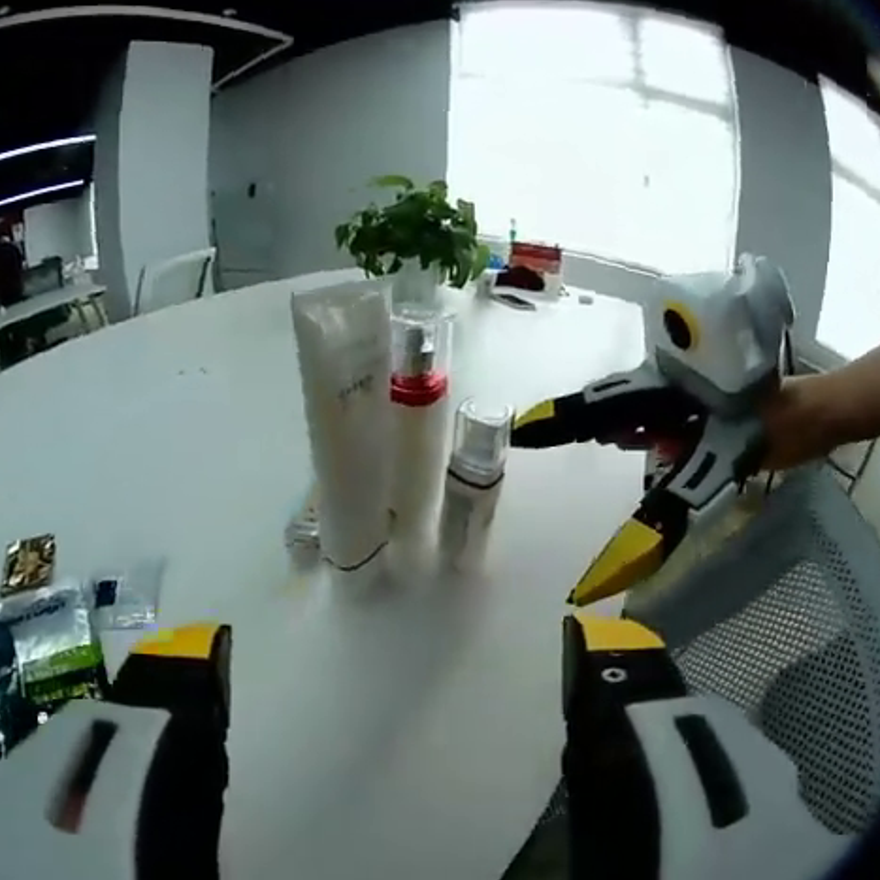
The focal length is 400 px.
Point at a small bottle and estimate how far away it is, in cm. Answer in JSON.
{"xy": [483, 428], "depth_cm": 20.3}
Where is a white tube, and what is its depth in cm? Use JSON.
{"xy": [340, 321], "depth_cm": 15.5}
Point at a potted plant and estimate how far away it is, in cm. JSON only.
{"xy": [415, 240], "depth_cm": 84.2}
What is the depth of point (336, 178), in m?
2.417
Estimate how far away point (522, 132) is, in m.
1.735
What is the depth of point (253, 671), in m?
0.189
